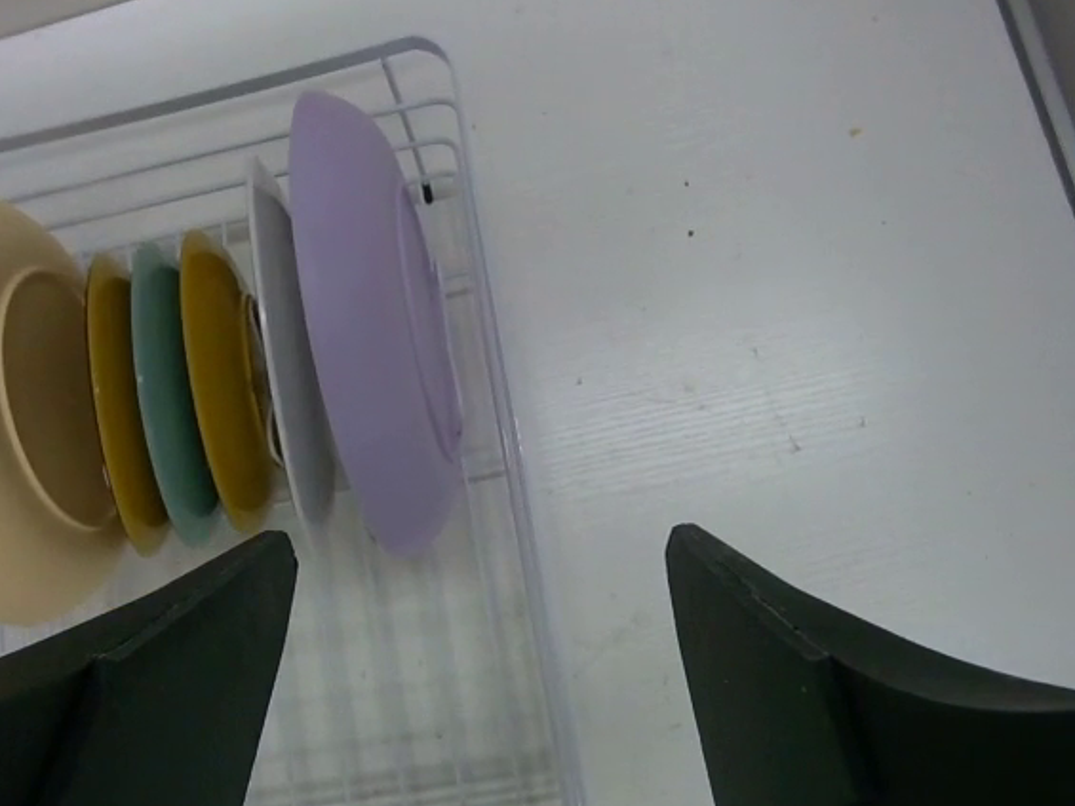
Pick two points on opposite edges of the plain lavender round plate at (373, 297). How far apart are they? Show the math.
Actual span ≈ 17.2 cm
Edge pixels: (335, 97), (419, 551)
Span in pixels = √((419 - 335)² + (551 - 97)²) = 462 px
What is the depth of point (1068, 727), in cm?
4.3
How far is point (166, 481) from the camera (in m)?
0.304
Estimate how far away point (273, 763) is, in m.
0.416
